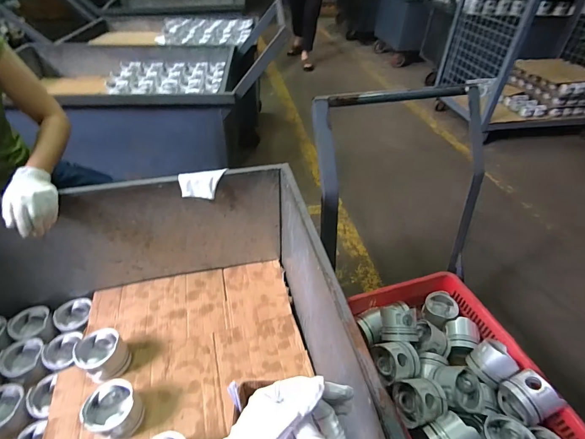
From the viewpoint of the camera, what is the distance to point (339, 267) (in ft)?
5.313

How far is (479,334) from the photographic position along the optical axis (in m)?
1.051

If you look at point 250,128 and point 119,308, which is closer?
point 119,308

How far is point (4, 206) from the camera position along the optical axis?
760 millimetres

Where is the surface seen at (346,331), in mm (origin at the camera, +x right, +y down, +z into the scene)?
(90, 188, 564)

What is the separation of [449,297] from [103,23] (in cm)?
269.5

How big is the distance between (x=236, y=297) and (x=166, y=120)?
2.836ft

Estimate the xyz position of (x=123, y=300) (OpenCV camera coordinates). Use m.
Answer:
(-0.520, 0.251, 1.042)

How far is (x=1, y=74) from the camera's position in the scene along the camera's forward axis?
0.845m

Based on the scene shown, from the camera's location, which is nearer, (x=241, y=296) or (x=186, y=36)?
(x=241, y=296)

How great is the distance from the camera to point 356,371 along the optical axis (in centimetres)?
54.5

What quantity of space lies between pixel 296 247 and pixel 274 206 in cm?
18.3

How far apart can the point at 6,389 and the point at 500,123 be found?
2.996 m

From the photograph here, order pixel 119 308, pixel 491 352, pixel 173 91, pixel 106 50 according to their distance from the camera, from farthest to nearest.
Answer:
1. pixel 106 50
2. pixel 173 91
3. pixel 119 308
4. pixel 491 352

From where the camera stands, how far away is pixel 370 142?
2.540 metres

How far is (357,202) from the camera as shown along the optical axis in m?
2.210

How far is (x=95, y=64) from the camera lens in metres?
1.977

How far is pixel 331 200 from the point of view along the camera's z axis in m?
0.923

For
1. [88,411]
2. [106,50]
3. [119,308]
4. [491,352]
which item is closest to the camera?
[88,411]

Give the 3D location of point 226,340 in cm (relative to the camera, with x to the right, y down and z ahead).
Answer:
(-18.4, 33.9, 94.3)

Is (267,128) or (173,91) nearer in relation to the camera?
(173,91)

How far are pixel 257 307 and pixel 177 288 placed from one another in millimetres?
267

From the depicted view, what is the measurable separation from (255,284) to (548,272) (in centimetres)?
150.4
